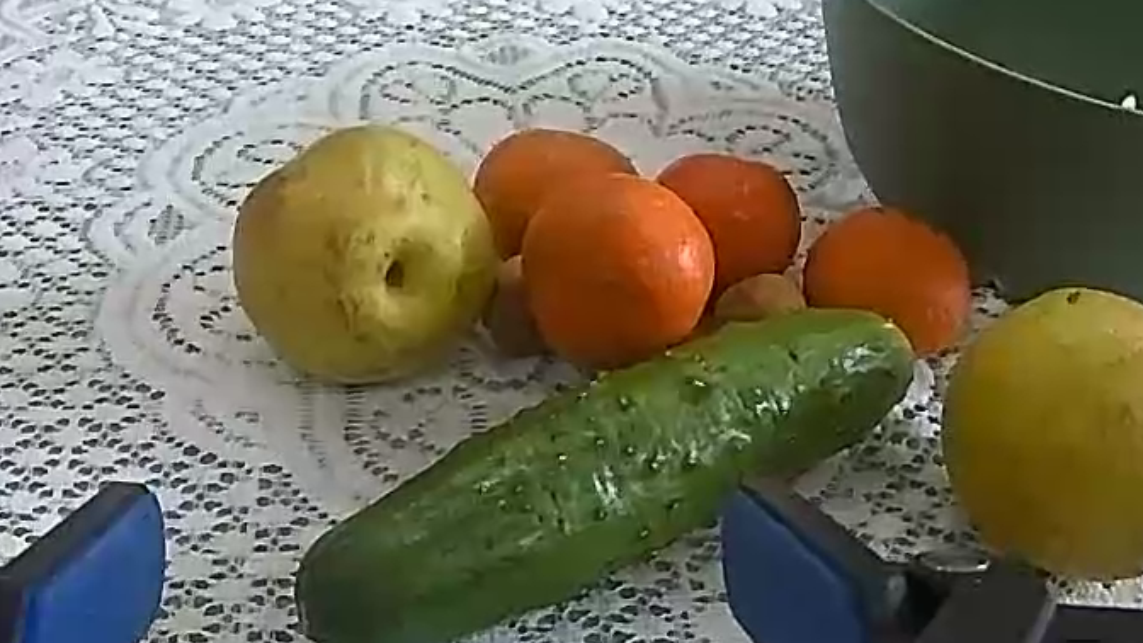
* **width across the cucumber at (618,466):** 1.5 in
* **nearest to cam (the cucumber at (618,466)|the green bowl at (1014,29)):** the cucumber
